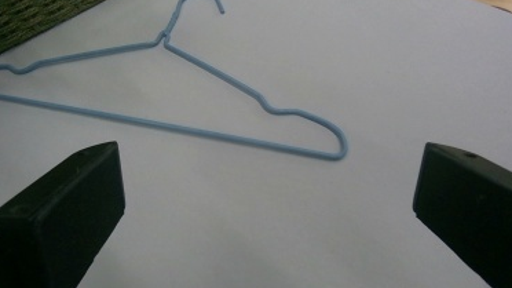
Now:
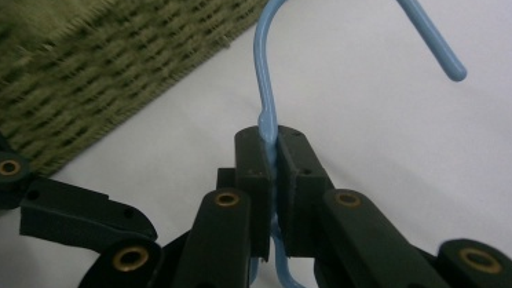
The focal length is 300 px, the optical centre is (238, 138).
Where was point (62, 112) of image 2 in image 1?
out of view
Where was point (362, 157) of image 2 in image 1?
[207, 19]
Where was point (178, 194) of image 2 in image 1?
[115, 37]
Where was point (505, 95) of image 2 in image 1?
out of view
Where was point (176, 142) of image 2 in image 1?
[116, 17]
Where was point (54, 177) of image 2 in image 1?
[41, 35]
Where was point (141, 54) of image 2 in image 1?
out of view
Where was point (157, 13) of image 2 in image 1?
out of view
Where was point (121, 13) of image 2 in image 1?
out of view
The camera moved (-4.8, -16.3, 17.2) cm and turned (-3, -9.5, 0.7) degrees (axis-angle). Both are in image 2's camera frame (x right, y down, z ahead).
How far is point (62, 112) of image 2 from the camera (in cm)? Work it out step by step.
In image 1: out of view, so can't triangulate
Estimated depth ~ 18.1 cm
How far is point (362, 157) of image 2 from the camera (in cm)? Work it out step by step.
In image 1: (207, 19)
Lens distortion: small
With the camera's turn undone = (207, 19) rotated by (3, 9.5, -0.7) degrees = (255, 1)
Disparity in y = 1 - 157 = -156 px
Pixels from centre = 1 - 138 = -137 px
Depth = (focal length * move down - pixels from centre * move ahead) / disparity = (300 * (-16.3) - (-137) * 17.2) / (-156) = (-4890 - (-2356.4)) / (-156) = -2533.6 / (-156) = 16.2 cm
